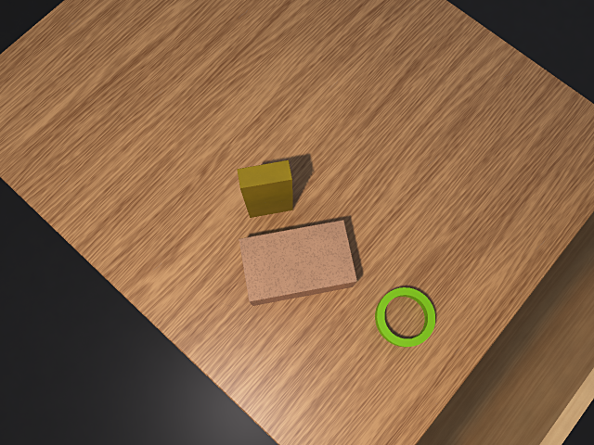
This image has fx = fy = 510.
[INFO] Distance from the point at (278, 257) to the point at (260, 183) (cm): 14.2 cm
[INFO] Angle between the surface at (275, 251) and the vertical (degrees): 90°
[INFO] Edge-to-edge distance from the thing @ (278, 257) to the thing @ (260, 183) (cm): 5.4 cm
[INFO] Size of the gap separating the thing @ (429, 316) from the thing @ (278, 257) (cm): 5.4 cm
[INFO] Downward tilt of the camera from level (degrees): 75°
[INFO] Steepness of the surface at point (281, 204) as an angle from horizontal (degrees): 90°
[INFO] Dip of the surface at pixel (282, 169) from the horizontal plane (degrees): 0°
